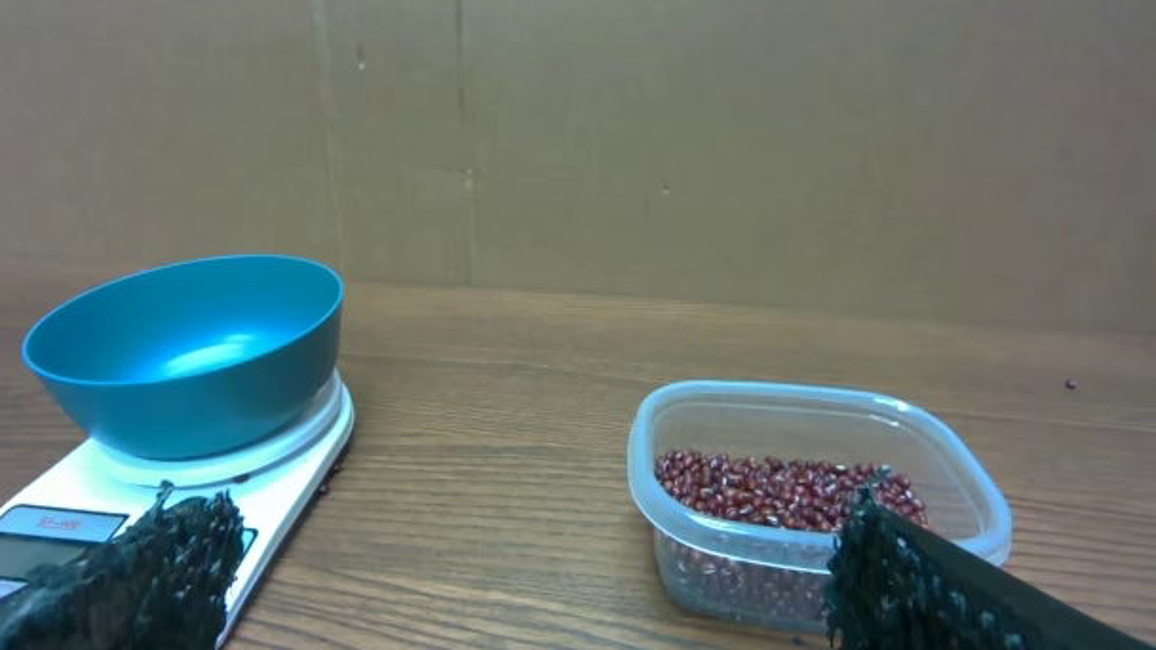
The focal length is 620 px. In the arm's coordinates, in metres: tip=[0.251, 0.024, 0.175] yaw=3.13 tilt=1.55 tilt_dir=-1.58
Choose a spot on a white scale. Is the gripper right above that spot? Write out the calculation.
White scale: pixel (94, 495)
Going straight down, the gripper lands: below the image
Error right in the image ≈ -0.244 m
Error up in the image ≈ 0.183 m
Image right, in the arm's axes = (cos(yaw), sin(yaw)) = (cos(3.13), sin(3.13)) = (-1.000, 0.012)
Image up, in the arm's axes = (-sin(yaw), cos(yaw)) = (-0.012, -1.000)
Move = error right * image right + error up * image up = -0.244 * (-1.000, 0.012) + 0.183 * (-0.012, -1.000) = (0.242, -0.186) m
Goal = tip + move = (0.251, 0.024) + (0.242, -0.186) = (0.493, -0.162) m
Length of the move = sqrt(0.242^2 + (-0.186)^2) = 0.305 m
Lined up (within 0.02 m)? 0.305 >= 0.02, so no
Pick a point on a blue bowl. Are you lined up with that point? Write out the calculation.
Blue bowl: pixel (181, 358)
Going straight down, the gripper lands: below the image
Error right in the image ≈ -0.247 m
Error up in the image ≈ 0.289 m
Image right, in the arm's axes = (cos(yaw), sin(yaw)) = (cos(3.13), sin(3.13)) = (-1.000, 0.012)
Image up, in the arm's axes = (-sin(yaw), cos(yaw)) = (-0.012, -1.000)
Move = error right * image right + error up * image up = -0.247 * (-1.000, 0.012) + 0.289 * (-0.012, -1.000) = (0.244, -0.292) m
Goal = tip + move = (0.251, 0.024) + (0.244, -0.292) = (0.495, -0.268) m
Length of the move = sqrt(0.244^2 + (-0.292)^2) = 0.381 m
Lined up (within 0.02 m)? 0.381 >= 0.02, so no
